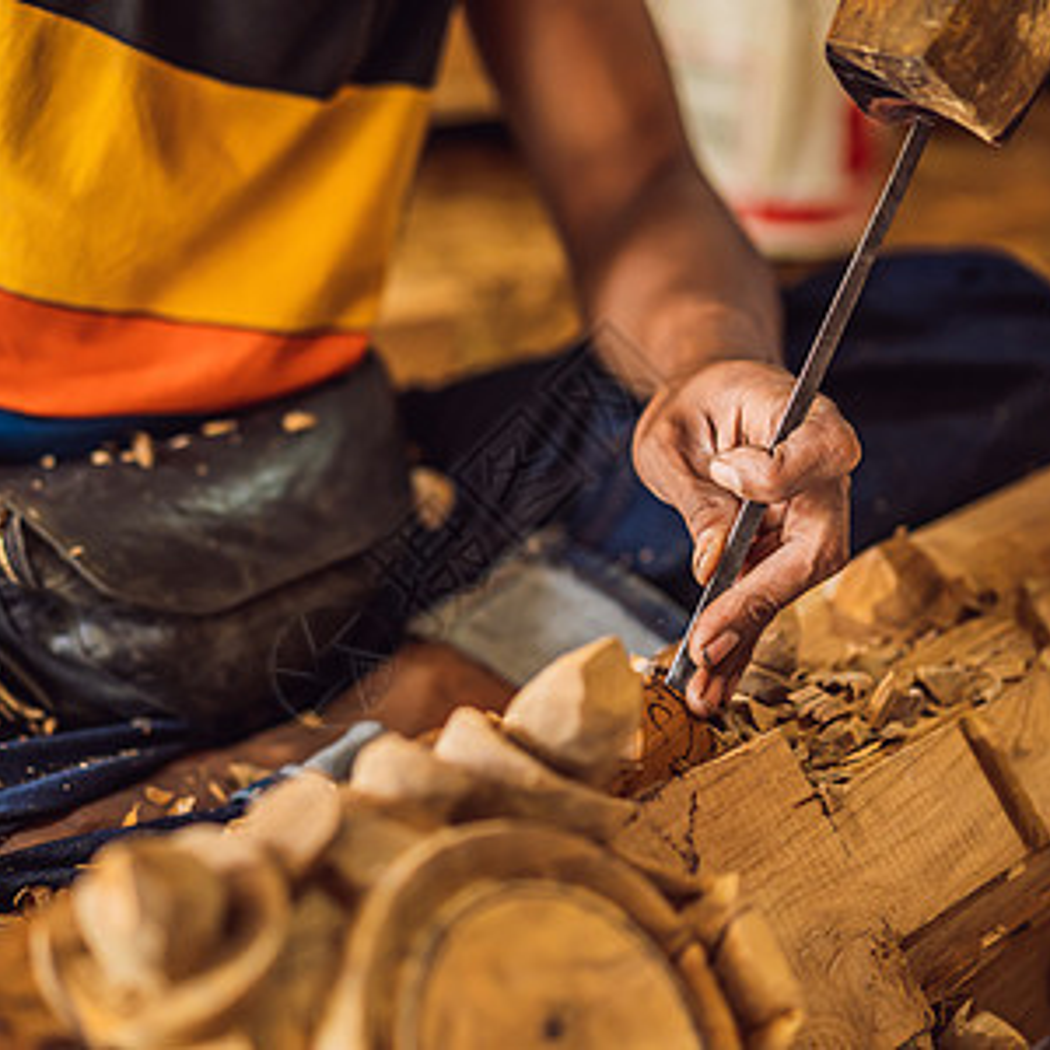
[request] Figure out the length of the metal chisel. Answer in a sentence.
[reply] That's around 25.1 centimetres.
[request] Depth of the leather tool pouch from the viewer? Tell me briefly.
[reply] Roughly 100.1 centimetres from the viewpoint.
